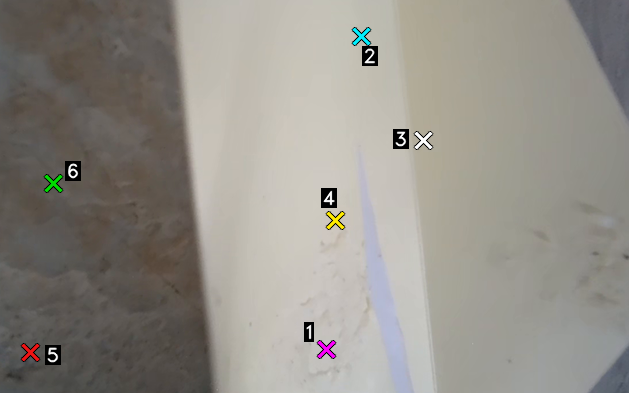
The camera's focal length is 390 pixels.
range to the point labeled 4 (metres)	0.10
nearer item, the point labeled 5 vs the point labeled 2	point labeled 5
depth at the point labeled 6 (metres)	0.06
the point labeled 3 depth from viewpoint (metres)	0.11
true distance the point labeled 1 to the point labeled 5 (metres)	0.07
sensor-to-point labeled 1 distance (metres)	0.11
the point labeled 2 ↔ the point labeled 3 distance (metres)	0.03
